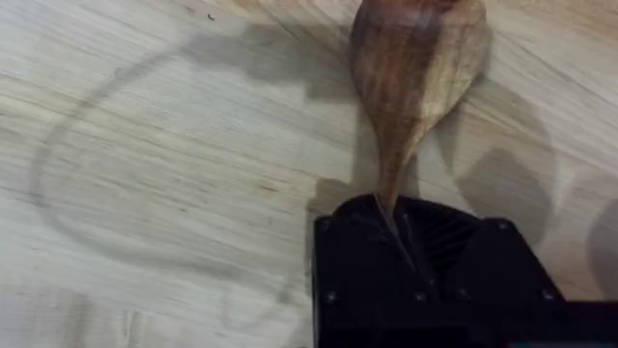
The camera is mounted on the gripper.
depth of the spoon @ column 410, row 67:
0.17 meters
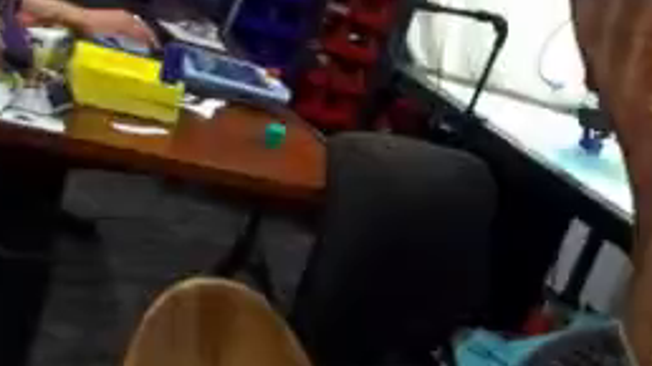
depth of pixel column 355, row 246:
1.56 meters
